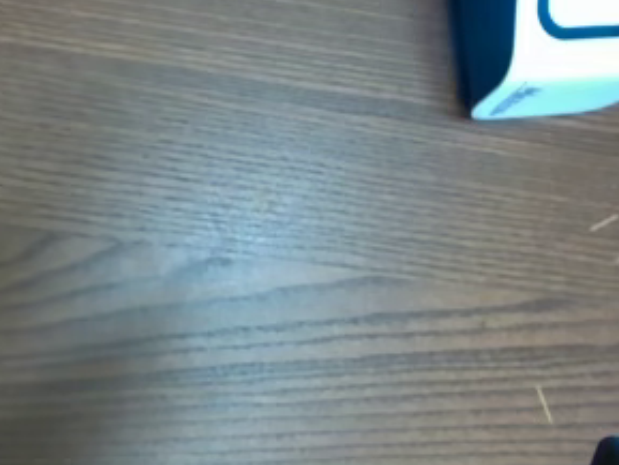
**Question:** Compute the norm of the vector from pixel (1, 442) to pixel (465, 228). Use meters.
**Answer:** 0.258 meters

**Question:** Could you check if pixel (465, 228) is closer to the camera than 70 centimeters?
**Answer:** yes

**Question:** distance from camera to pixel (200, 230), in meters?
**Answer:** 0.343 meters

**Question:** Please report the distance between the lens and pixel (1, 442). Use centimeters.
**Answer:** 30.7 centimeters

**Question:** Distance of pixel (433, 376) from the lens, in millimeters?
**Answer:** 373 millimeters

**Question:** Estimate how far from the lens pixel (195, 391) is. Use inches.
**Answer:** 13.2 inches

